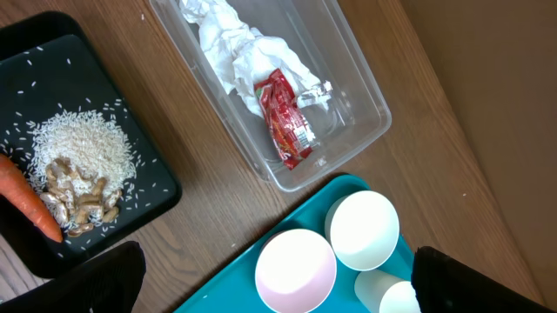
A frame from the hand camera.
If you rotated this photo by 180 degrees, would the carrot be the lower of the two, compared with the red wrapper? no
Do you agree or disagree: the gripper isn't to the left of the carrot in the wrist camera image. agree
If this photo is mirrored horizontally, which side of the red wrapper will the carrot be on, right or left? right
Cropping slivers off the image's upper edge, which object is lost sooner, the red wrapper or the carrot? the red wrapper
